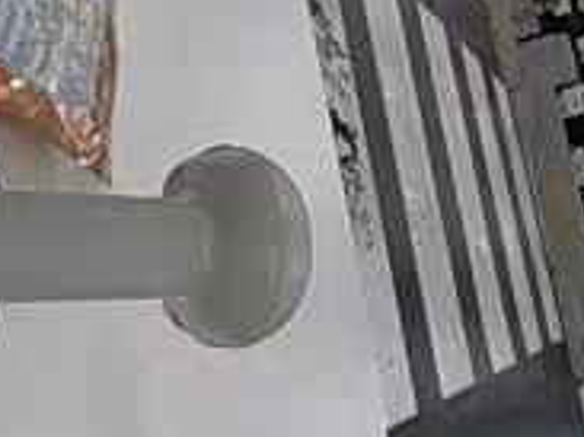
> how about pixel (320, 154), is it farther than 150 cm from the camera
Nope.
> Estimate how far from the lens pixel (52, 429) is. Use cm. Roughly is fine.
Around 32 cm.
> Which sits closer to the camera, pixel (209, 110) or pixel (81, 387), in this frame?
Pixel (81, 387).
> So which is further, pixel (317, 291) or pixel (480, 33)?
Pixel (480, 33).
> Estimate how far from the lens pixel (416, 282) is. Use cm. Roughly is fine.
Around 313 cm.
